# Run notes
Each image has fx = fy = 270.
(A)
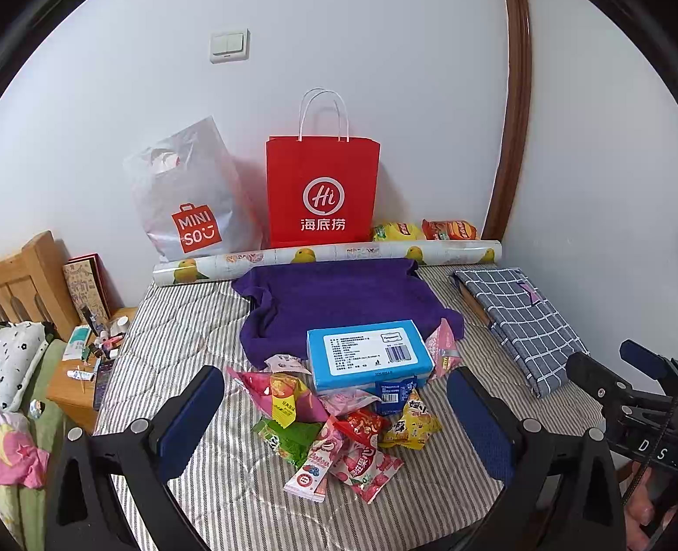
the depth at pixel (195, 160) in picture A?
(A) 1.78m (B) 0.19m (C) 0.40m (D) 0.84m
C
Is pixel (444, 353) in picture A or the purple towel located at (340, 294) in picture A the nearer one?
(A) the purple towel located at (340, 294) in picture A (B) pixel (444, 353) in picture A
B
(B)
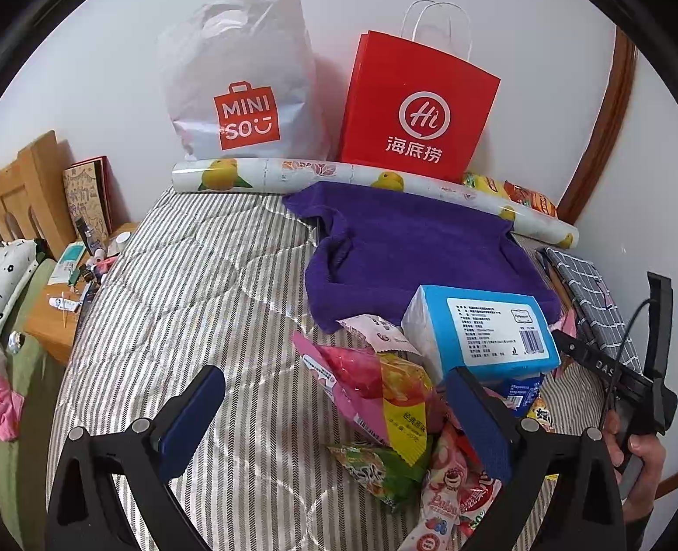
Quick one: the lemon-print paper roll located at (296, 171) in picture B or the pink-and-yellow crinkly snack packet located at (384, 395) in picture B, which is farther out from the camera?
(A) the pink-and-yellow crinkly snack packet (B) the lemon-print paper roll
B
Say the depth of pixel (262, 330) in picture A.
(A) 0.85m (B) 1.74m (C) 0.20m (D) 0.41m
D
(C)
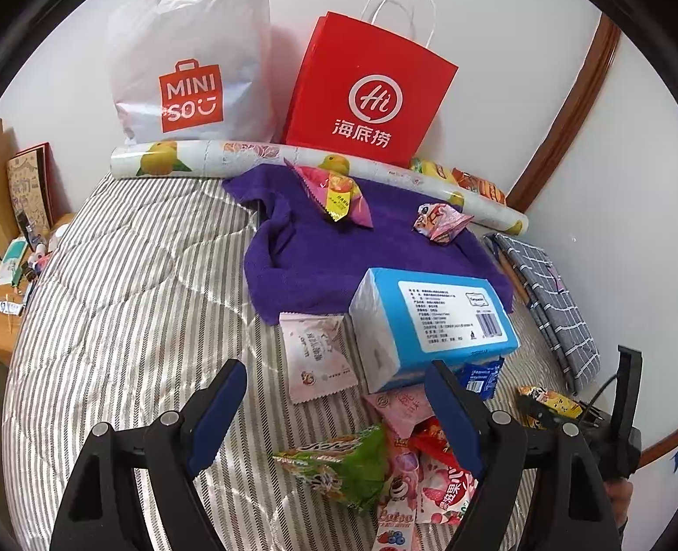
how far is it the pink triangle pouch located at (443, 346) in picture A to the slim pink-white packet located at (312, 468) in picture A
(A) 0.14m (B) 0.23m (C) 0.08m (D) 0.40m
B
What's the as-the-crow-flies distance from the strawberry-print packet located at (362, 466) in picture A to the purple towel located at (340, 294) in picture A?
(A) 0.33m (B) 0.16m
A
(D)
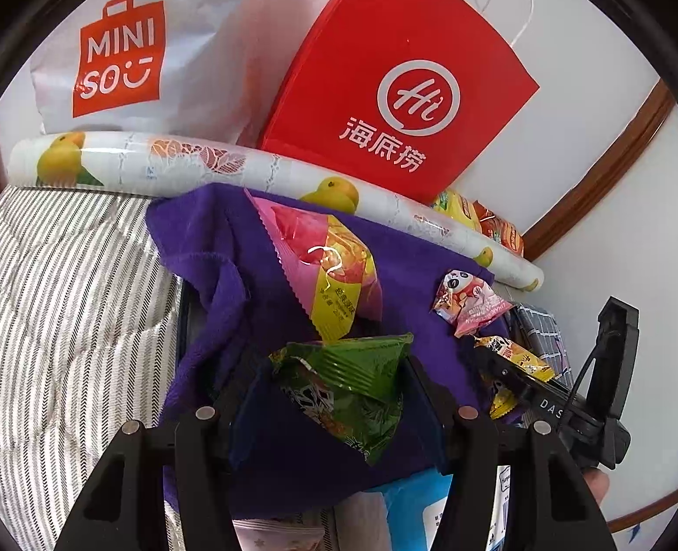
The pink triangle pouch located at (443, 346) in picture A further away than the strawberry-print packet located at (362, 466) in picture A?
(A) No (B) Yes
B
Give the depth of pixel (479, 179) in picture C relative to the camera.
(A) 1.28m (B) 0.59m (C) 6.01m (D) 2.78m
B
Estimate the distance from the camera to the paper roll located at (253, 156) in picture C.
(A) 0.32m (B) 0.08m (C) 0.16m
A
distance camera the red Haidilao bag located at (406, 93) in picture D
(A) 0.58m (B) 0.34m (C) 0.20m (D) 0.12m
C
